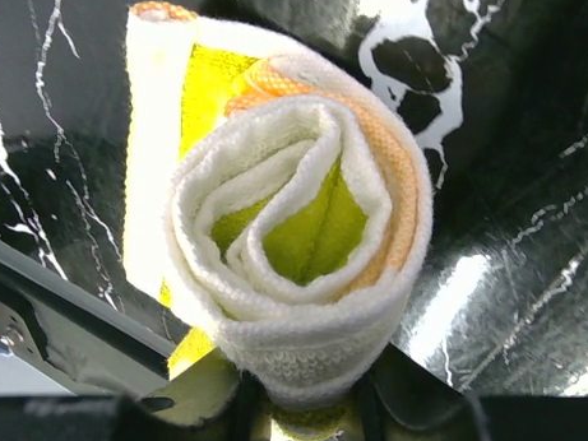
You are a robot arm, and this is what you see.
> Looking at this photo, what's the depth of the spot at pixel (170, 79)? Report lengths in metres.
0.121
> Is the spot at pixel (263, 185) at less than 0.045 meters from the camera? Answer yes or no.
no
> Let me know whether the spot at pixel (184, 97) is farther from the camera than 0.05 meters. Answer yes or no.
yes
